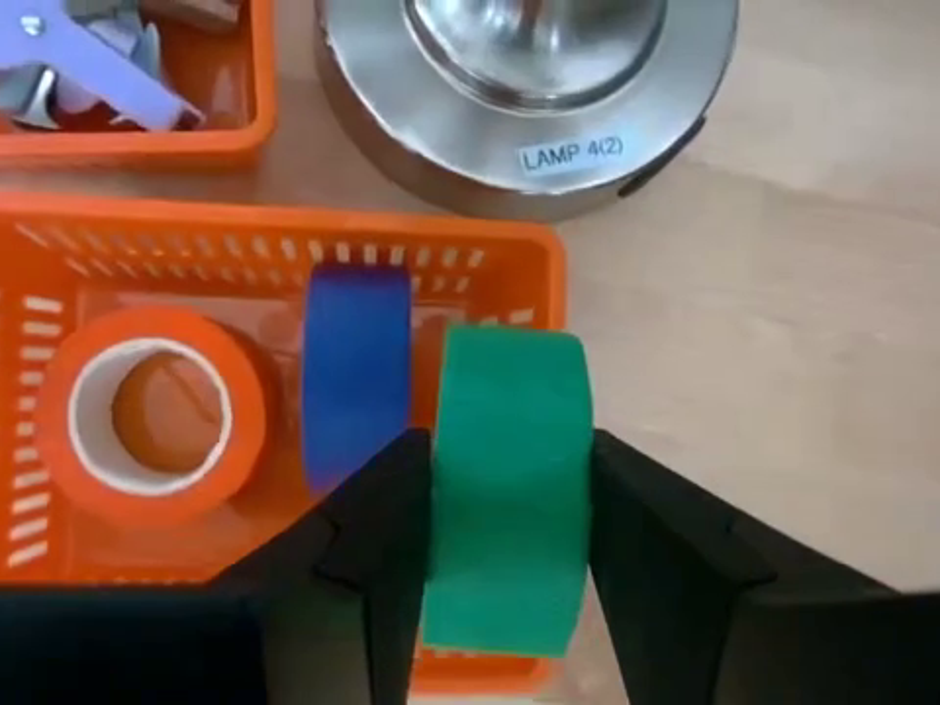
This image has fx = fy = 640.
checking depth order, the blue tape roll at (x=357, y=349) or the green tape roll at (x=504, y=594) nearer the camera? Answer in a sentence.
=> That's the green tape roll.
width of the green tape roll at (x=504, y=594) (mm)? Tell me briefly.
=> Around 22mm across.
How wide do my fingers need to spread to hold the orange tape roll at (x=143, y=496) (mm)? Tell me briefly.
=> Looks like 60mm.
how big is the green tape roll at (x=504, y=594) lengthwise
Use mm. Tell me briefly.
=> Approximately 51mm.
Could you estimate how far the orange tape roll at (x=143, y=496) is from the camera (mm)? Answer in a sentence.
=> It's roughly 171mm from the lens.
